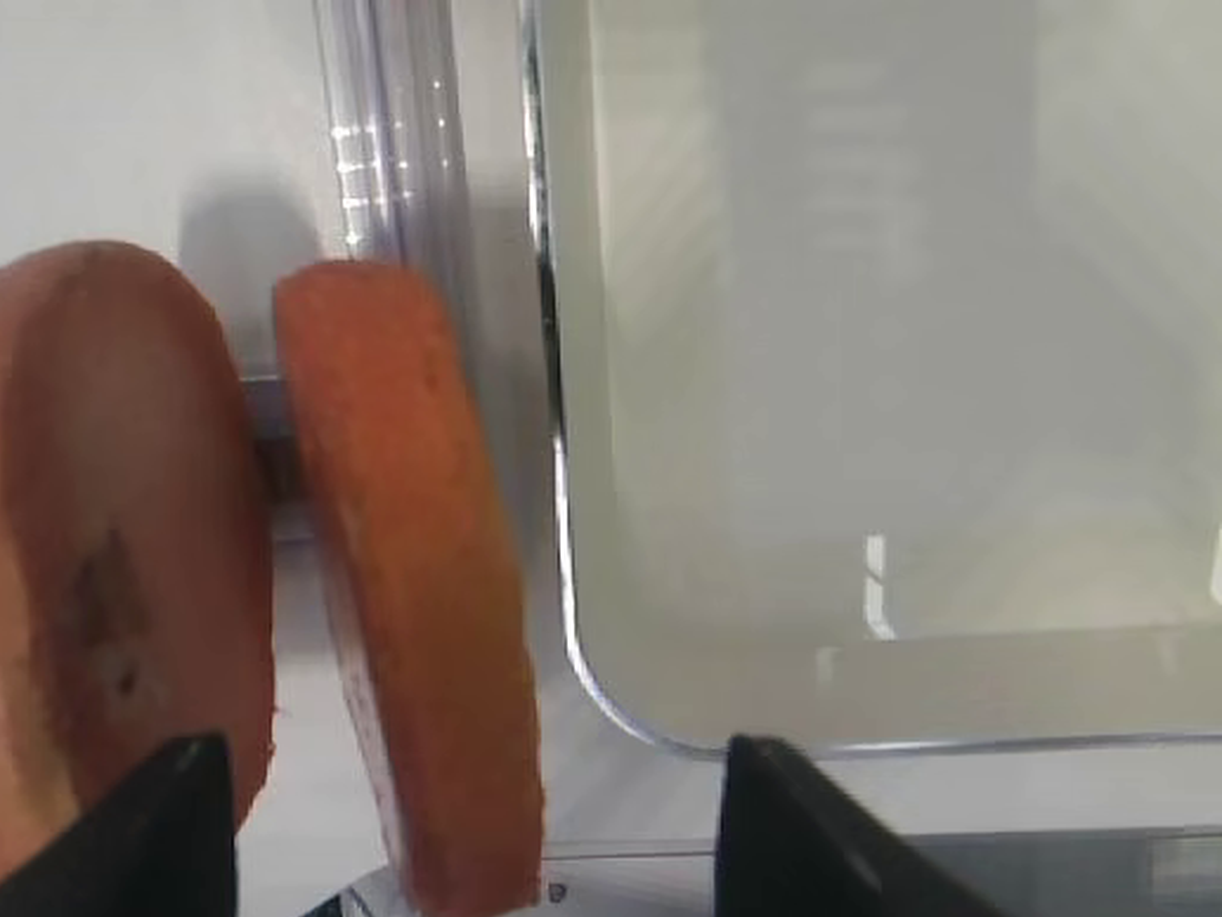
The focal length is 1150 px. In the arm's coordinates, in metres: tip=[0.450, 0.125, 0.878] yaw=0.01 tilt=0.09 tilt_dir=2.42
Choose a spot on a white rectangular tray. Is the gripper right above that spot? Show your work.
White rectangular tray: at (589, 592)
Spot straight below the gripper: (481, 747)
Offset right in the image ≈ 0.016 m
Offset up in the image ≈ -0.018 m (as if seen from straight overhead; perspective puts the point's pixel above the landing spot)
Image right, in the arm's axes = (cos(yaw), sin(yaw)) = (cos(0.01), sin(0.01)) = (1.000, 0.010)
Image up, in the arm's axes = (-sin(yaw), cos(yaw)) = (-0.010, 1.000)
Move = offset right * image right + offset up * image up = 0.016 * (1.000, 0.010) + (-0.018) * (-0.010, 1.000) = (0.016, -0.018) m
Target = tip + move = (0.450, 0.125) + (0.016, -0.018) = (0.466, 0.107) m
Distance to move = sqrt(0.016^2 + (-0.018)^2) = 0.024 m
Lined up (within 0.02 m)? 0.024 >= 0.02, so no
